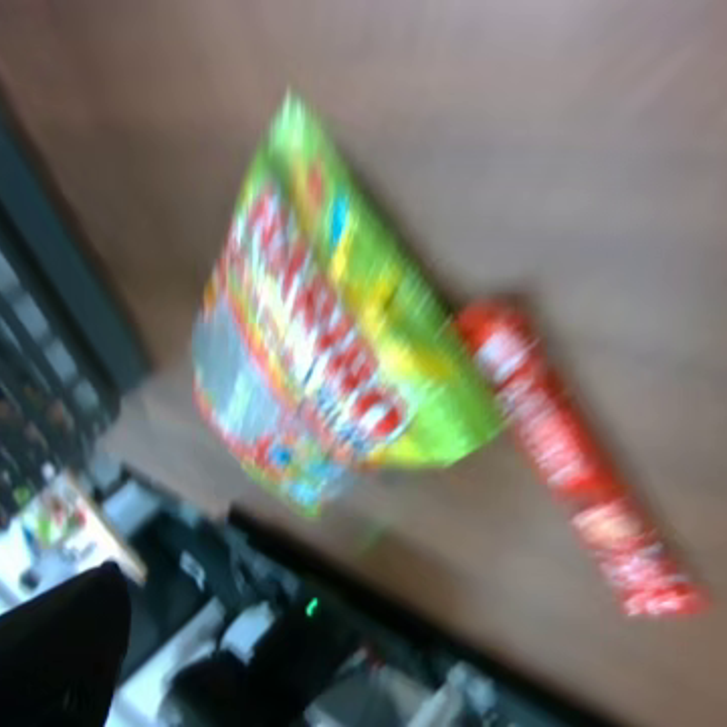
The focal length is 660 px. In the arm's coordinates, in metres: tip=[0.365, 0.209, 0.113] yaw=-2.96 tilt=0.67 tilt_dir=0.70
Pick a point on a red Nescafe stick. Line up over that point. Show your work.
Red Nescafe stick: pixel (641, 566)
Spot straight below the gripper: (722, 226)
Offset right in the image: about 0.012 m (as if seen from straight overhead; perspective puts the point's pixel left of the landing spot)
Offset up in the image: about -0.151 m
Image right, in the arm's axes = (cos(yaw), sin(yaw)) = (cos(-2.96), sin(-2.96)) = (-0.984, -0.181)
Image up, in the arm's axes = (-sin(yaw), cos(yaw)) = (0.181, -0.984)
Move = offset right * image right + offset up * image up = 0.012 * (-0.984, -0.181) + (-0.151) * (0.181, -0.984) = (-0.039, 0.146) m
Goal = tip + move = (0.365, 0.209) + (-0.039, 0.146) = (0.326, 0.355) m
Length of the move = sqrt((-0.039)^2 + 0.146^2) = 0.151 m
Lined up already (within 0.02 m)? 0.151 >= 0.02, so no
